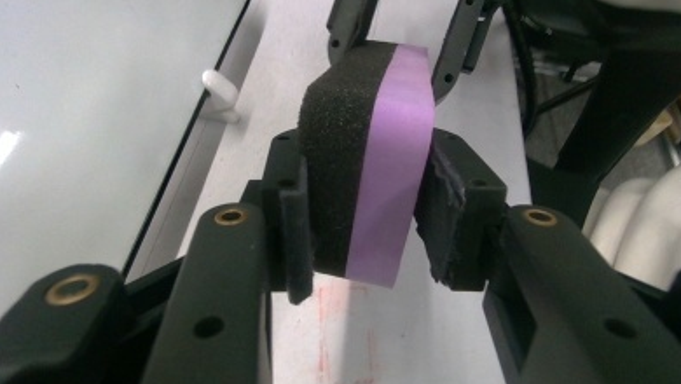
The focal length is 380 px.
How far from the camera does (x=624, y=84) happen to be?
14.96 inches

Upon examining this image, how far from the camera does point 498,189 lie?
85mm

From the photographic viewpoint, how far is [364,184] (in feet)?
0.33

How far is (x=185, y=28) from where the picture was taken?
0.21m

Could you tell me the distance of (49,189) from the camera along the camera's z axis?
0.14m

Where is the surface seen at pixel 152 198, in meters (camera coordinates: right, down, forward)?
(-0.085, 0.003, 0.172)

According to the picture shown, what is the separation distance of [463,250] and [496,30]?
0.28m

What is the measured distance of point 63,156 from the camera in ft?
0.47

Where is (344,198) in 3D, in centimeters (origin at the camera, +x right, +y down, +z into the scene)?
(0.1, 0.2, 10.3)

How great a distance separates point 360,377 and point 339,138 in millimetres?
121

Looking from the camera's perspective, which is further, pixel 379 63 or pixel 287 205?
pixel 379 63

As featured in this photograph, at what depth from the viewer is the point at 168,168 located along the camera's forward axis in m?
0.18

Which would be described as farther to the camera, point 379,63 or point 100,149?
point 100,149

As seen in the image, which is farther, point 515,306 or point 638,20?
point 638,20

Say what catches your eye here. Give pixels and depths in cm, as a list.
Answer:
- eraser (379, 161): 9.9 cm
- small white peg (217, 86): 20.9 cm

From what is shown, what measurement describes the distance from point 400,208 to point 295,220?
32 mm

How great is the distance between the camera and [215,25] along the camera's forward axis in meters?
0.23

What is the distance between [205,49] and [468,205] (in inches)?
7.35
